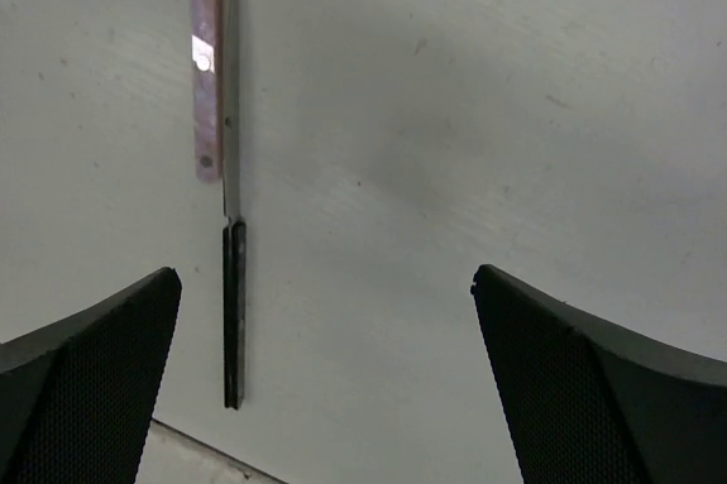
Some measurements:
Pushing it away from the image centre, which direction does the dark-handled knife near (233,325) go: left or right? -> left
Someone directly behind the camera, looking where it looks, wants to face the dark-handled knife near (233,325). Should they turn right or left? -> left
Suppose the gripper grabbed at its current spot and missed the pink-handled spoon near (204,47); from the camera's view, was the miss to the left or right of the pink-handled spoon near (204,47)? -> right
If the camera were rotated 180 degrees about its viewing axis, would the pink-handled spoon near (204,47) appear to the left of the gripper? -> no
